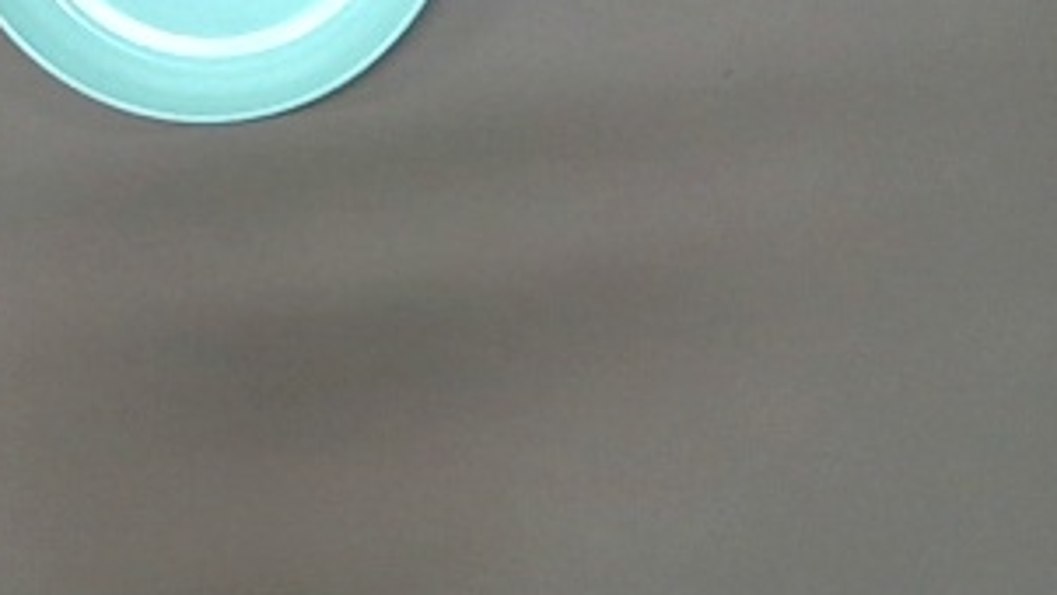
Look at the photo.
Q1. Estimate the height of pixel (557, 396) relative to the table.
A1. approximately 0 millimetres

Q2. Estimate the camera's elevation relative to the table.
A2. approximately 536 millimetres

